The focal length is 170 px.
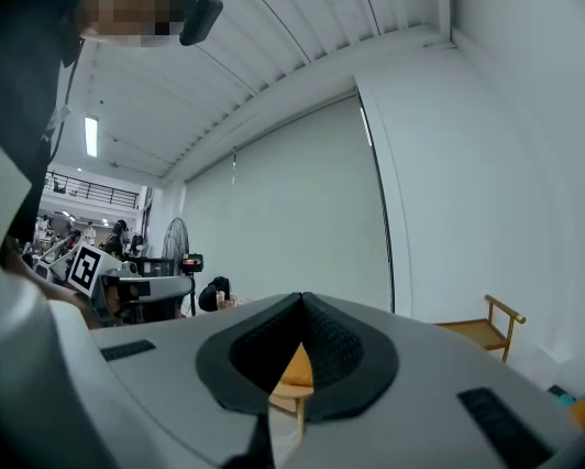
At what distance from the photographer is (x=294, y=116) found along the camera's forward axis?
1.586m

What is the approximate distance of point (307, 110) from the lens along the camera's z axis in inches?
58.68

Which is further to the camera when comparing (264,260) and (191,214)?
(191,214)

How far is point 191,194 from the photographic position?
3.025 m

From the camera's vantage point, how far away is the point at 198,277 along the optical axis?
102.42 inches

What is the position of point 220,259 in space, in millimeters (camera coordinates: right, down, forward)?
(-986, 349, 2221)

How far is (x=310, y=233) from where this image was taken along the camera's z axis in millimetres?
1416

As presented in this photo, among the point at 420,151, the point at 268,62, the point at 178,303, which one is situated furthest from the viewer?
the point at 268,62

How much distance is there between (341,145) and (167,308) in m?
1.505

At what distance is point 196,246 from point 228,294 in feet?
3.891

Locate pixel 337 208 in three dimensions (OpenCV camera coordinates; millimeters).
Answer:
(354, -203, 1285)

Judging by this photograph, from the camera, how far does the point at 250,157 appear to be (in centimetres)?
199.1

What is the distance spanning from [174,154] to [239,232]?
94.02 inches

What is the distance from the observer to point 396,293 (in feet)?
2.743

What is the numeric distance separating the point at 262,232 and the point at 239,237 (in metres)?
0.402

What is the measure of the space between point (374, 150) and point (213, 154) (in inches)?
94.59

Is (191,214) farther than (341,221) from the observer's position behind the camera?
Yes

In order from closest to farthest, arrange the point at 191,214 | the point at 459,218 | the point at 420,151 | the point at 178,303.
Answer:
the point at 178,303 → the point at 459,218 → the point at 420,151 → the point at 191,214

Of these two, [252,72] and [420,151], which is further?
[252,72]

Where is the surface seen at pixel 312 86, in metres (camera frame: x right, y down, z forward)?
(0.177, -1.421, 1.242)

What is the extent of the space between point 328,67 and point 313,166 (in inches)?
37.53

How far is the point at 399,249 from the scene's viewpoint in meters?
0.841

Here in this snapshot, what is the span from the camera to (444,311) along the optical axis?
672 millimetres
